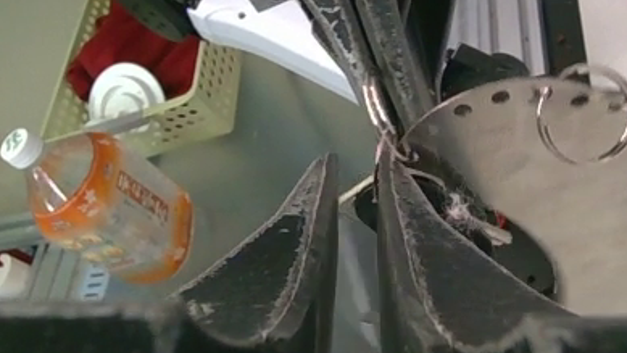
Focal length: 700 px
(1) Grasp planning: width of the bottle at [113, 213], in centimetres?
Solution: 9.5 cm
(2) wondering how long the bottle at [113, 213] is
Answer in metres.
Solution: 0.197 m
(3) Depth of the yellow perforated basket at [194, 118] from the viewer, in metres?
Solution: 0.729 m
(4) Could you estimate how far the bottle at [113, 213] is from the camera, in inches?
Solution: 23.5 in
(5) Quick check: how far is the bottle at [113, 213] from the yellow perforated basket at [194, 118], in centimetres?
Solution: 15.8 cm
